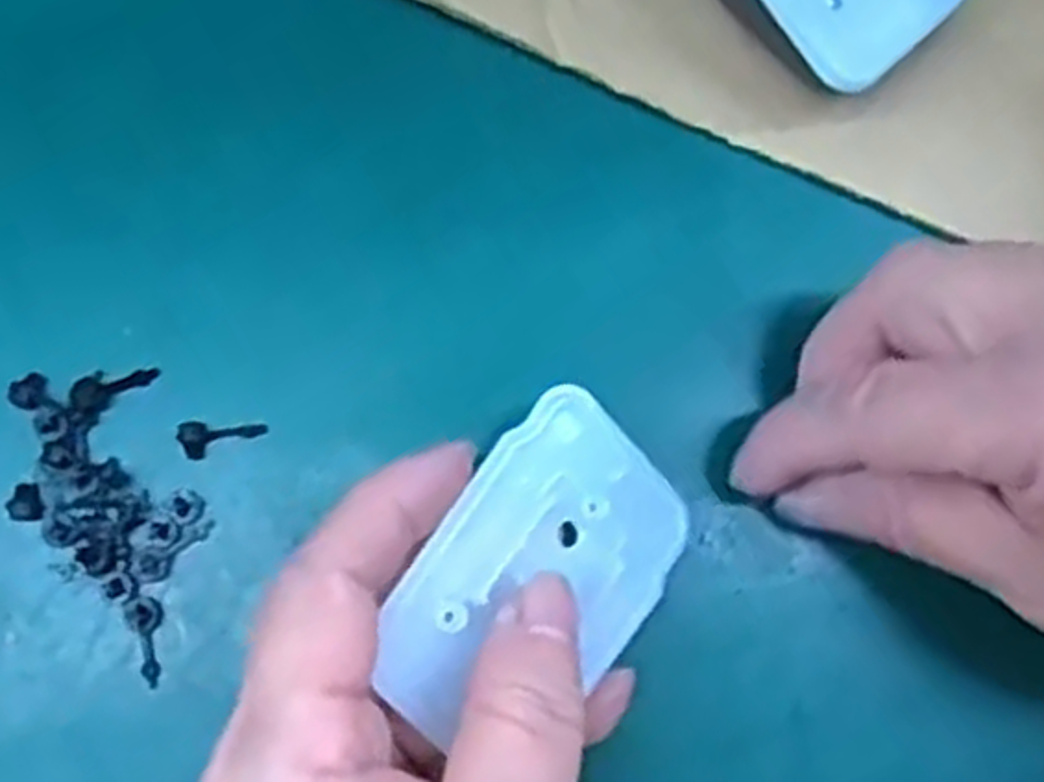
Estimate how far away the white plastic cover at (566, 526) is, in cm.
24.2
